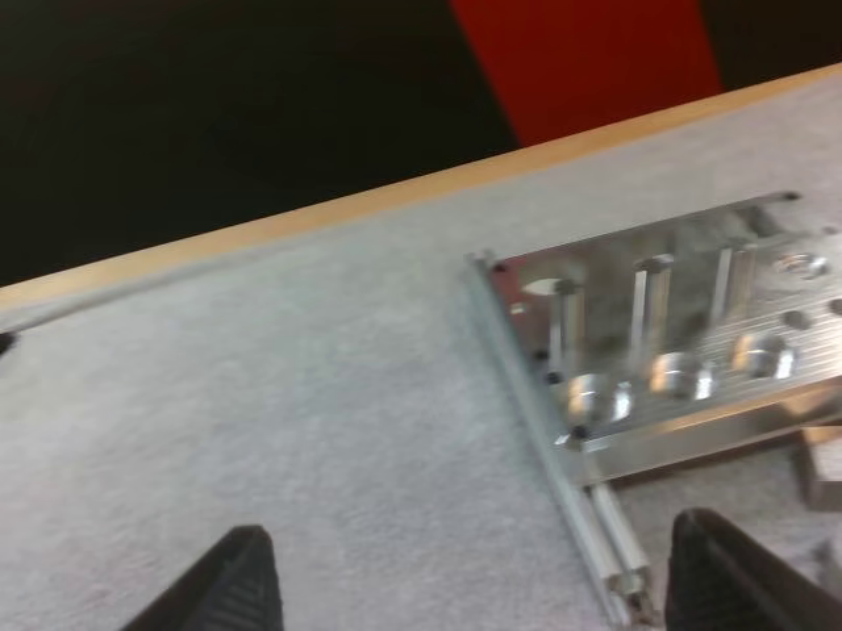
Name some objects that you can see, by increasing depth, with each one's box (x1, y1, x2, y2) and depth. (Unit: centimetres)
- metal rail: [468, 256, 658, 630]; 42.7 cm
- silver metal plate: [488, 192, 842, 484]; 49.8 cm

